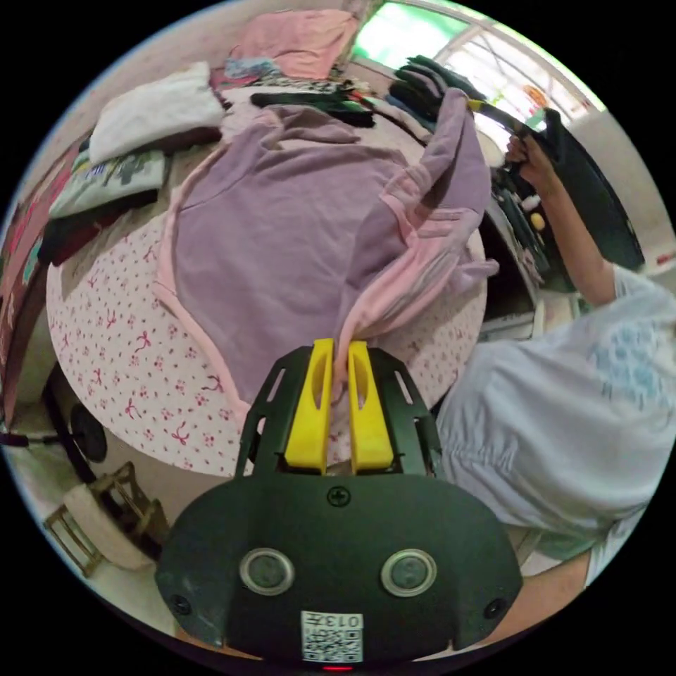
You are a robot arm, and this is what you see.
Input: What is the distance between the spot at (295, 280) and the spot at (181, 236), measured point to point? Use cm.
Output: 20.5 cm
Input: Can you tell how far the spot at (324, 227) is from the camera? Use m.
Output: Around 0.310 m.
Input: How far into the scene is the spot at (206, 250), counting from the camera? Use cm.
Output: 23.7 cm.
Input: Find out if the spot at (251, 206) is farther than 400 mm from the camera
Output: nope
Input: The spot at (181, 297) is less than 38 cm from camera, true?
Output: yep
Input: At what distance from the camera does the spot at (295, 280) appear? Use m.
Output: 0.280 m or so.
